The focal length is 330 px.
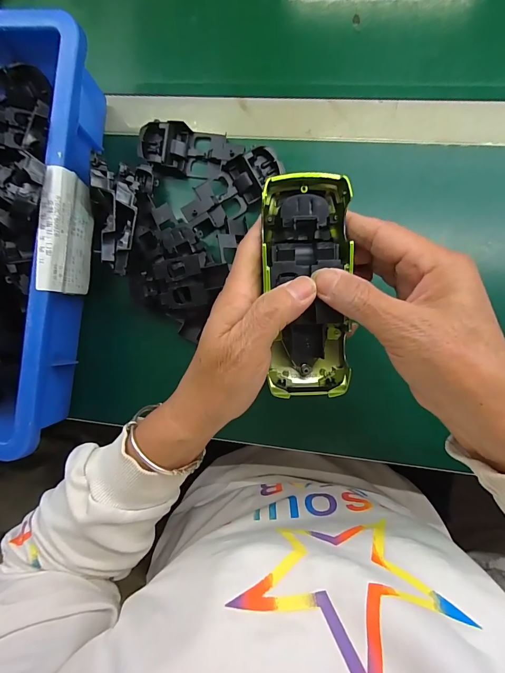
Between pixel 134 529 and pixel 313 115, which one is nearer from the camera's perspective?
pixel 134 529

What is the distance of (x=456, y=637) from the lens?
166mm

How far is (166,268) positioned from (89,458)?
16.6cm

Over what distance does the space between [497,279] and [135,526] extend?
14.74 inches

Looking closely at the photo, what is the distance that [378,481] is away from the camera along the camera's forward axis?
366 mm

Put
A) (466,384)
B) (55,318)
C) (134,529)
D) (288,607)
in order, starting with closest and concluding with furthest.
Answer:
(466,384) < (288,607) < (134,529) < (55,318)

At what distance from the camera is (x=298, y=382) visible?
218 mm

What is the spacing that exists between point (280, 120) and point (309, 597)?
0.388m

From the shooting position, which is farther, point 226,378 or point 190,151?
point 190,151

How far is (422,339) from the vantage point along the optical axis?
0.160 metres

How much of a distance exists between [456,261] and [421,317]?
0.119 feet

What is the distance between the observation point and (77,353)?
337 mm

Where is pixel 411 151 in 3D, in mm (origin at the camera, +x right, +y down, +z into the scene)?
(150, -175, 311)

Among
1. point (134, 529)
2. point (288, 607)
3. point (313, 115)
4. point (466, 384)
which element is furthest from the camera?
point (313, 115)

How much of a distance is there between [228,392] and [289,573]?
0.122 m

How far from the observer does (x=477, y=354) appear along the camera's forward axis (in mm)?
156

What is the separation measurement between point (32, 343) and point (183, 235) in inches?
6.05

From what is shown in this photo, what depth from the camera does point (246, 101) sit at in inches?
12.95

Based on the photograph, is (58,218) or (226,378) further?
(58,218)

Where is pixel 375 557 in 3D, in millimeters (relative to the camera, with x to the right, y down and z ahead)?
(80, 145, 215)

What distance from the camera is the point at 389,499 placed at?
33.7 cm

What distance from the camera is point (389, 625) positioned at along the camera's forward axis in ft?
0.560

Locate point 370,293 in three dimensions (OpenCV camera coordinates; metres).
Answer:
(0.063, -0.023, 0.175)
